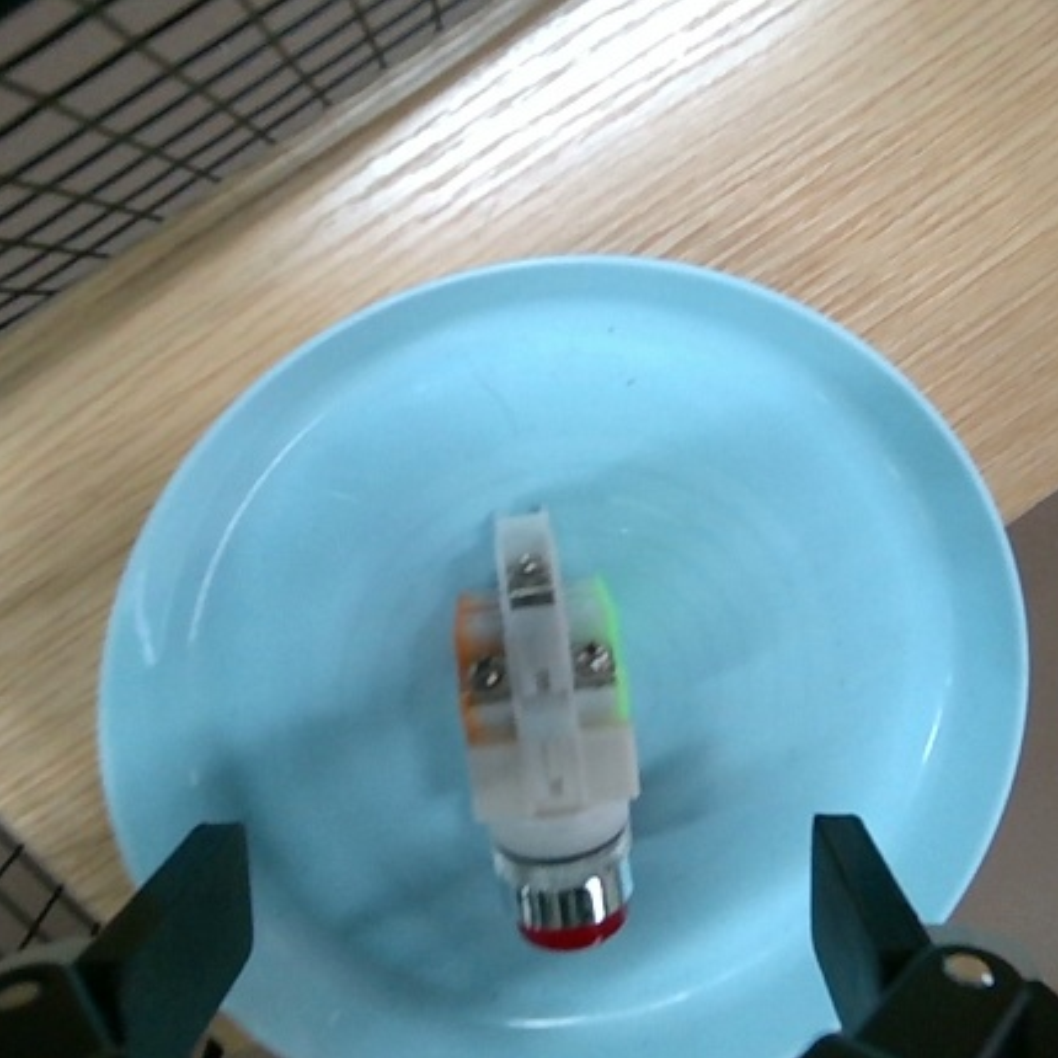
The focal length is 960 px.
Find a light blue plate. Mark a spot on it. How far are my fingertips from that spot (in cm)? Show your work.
Where the fingertips would meet: pixel (535, 841), depth ≈ 16.4 cm
Light blue plate: pixel (788, 525), depth ≈ 20.9 cm
Forward = object depth − fingertip depth = 20.9 − 16.4 = 4.5 cm
Right of the fingertips ≈ 5.3 cm
Down from the fingertips ≈ -5.2 cm
Total distance = √(forward² + right² + down²) = √(4.5² + 5.3² + (-5.2)²) = 8.7 cm
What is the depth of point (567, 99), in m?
0.190
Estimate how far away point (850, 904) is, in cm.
12.5
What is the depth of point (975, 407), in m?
0.214
